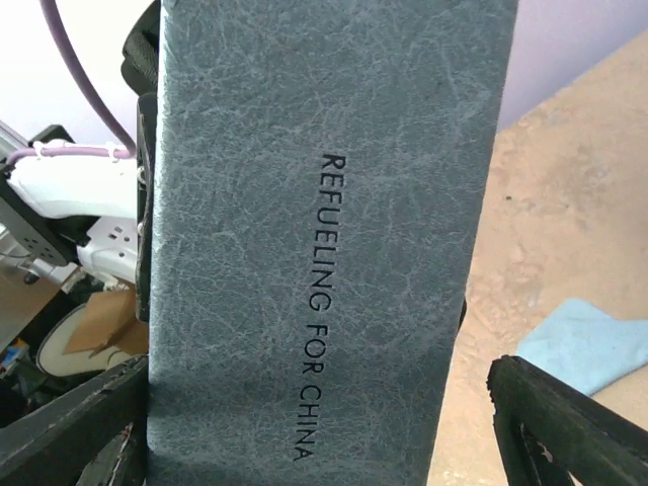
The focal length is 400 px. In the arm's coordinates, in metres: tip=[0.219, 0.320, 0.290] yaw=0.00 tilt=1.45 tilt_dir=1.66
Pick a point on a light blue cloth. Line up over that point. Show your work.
Light blue cloth: pixel (588, 348)
Going straight down, the gripper lands at: (326, 378)
Offset right in the image ~ 0.062 m
Offset up in the image ~ 0.164 m
Image right, in the arm's axes = (cos(yaw), sin(yaw)) = (cos(0.00), sin(0.00)) = (1.000, 0.000)
Image up, in the arm's axes = (-sin(yaw), cos(yaw)) = (0.000, 1.000)
Move = offset right * image right + offset up * image up = 0.062 * (1.000, 0.000) + 0.164 * (0.000, 1.000) = (0.062, 0.164) m
Target = tip + move = (0.219, 0.320) + (0.062, 0.164) = (0.281, 0.484) m
Length of the move = sqrt(0.062**2 + 0.164**2) = 0.175 m
Lined up before moving (within 0.02 m)? 0.175 >= 0.02, so no
